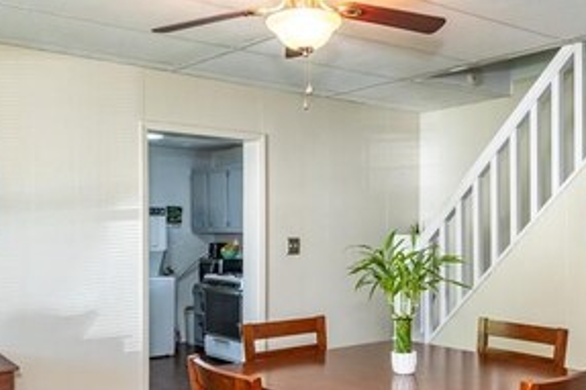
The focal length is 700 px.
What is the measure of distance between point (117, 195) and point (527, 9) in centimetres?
244

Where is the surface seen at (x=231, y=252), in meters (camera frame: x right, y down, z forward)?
(-0.64, 0.61, 7.39)

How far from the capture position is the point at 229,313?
6.76 metres

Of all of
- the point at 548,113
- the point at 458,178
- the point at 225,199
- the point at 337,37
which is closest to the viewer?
the point at 337,37

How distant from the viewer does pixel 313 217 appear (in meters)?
5.03

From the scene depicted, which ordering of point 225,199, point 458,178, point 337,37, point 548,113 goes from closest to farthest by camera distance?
point 337,37 < point 548,113 < point 458,178 < point 225,199

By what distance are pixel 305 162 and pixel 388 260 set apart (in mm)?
2413

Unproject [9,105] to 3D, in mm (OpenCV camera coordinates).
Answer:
(-1503, -463, 3852)

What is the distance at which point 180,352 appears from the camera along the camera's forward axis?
25.1 feet

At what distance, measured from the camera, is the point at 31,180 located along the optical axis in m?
3.90

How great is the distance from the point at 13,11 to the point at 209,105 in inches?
59.3

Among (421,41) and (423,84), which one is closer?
(421,41)

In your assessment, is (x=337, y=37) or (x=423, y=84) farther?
(x=423, y=84)

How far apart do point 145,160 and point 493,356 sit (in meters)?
2.44

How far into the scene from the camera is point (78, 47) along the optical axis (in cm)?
387

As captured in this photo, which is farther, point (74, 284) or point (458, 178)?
point (458, 178)

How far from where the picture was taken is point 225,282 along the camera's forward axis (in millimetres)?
6916

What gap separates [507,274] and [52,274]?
8.45 feet

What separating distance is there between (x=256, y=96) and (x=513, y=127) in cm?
169

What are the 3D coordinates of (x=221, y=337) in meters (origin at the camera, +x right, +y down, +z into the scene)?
(-0.70, 1.42, 6.85)

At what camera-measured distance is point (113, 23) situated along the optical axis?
3.42 metres

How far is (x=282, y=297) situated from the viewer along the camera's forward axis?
4830mm

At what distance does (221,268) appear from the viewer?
730cm
